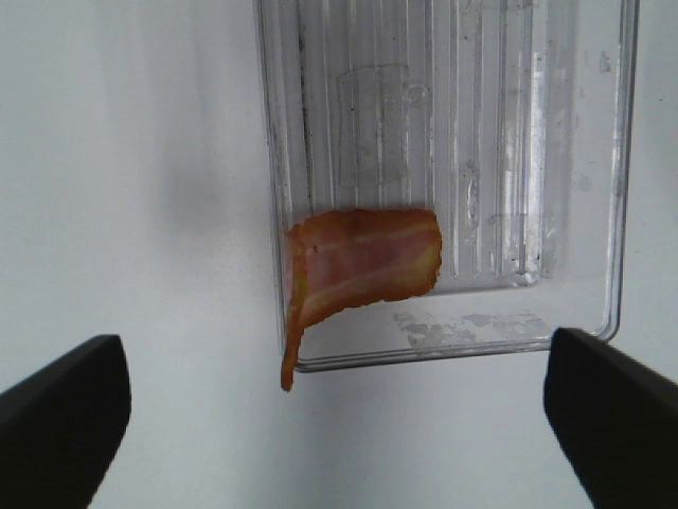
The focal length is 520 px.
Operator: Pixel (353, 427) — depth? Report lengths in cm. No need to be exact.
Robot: The range from the camera to pixel (353, 427) is 26 cm.
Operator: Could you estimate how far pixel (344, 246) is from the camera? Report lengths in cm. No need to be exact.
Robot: In this image, the depth of pixel (344, 246) is roughly 23 cm.
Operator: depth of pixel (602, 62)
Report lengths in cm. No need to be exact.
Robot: Pixel (602, 62) sits 24 cm from the camera.
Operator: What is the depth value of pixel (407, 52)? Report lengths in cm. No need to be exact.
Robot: The camera sees pixel (407, 52) at a depth of 23 cm.
